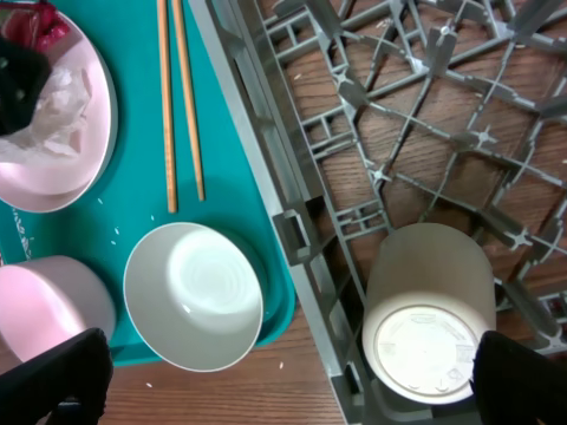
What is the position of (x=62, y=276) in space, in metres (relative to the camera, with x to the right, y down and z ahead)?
(-0.199, 0.058, 0.347)

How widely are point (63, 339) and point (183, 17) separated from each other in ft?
1.039

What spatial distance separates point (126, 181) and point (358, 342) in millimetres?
245

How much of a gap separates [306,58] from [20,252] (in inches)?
13.87

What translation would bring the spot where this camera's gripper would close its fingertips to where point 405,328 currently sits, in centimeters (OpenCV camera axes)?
(5.2, 1.6, 7.1)

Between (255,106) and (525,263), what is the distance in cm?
20.4

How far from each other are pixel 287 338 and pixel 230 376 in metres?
0.070

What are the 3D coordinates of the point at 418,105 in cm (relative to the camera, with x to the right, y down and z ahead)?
(9.3, -7.3, 25.9)

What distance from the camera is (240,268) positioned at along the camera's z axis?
32.2 cm

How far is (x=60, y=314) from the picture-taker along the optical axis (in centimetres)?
35.8

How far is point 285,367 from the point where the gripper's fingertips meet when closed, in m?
0.256

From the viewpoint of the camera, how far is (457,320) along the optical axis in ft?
0.522

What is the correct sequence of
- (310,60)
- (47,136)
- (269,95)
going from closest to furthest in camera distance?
(269,95)
(310,60)
(47,136)

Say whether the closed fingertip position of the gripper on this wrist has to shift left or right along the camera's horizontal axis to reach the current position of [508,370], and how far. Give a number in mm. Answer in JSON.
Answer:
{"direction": "right", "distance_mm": 46}

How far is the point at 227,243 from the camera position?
32.0 cm

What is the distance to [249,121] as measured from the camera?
20.4cm

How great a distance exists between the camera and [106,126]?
1.105 ft

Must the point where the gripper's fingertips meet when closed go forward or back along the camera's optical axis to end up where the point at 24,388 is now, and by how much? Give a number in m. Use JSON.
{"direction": "back", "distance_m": 0.028}

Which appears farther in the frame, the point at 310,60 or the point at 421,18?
the point at 310,60

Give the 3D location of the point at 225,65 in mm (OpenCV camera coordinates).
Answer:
(-31, -78, 203)

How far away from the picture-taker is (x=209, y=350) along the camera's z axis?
0.316 m

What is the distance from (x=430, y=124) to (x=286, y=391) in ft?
0.817

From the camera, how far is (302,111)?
0.966 ft

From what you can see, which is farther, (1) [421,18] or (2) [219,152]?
(2) [219,152]

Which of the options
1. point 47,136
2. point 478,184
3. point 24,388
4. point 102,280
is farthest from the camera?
point 102,280

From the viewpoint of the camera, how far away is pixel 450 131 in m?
0.262

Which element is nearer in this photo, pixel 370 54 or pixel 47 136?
pixel 370 54
